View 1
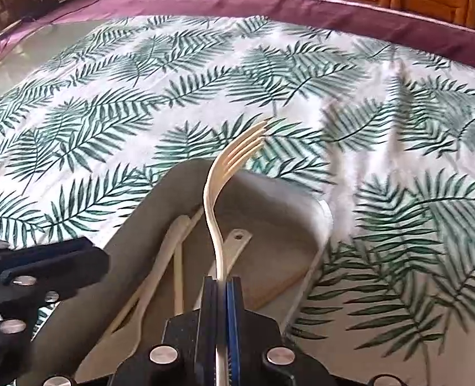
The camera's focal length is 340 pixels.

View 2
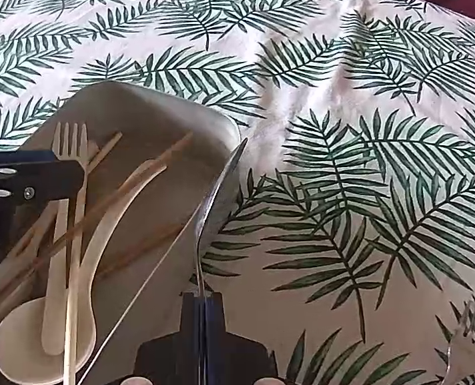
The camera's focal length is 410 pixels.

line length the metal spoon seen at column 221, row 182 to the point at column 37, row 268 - 12.7 cm
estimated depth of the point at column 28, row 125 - 31.8 cm
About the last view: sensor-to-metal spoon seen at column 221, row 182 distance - 22.0 cm
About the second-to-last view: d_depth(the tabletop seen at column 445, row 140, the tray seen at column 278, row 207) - 8.5 cm
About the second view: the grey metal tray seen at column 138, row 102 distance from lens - 26.9 cm
